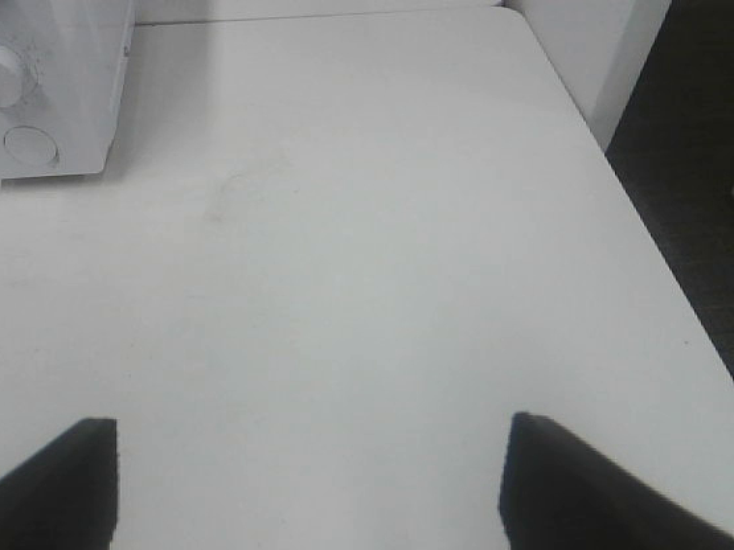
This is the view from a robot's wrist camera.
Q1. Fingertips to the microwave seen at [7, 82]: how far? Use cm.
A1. 39.6

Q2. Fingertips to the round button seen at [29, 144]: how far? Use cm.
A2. 43.7

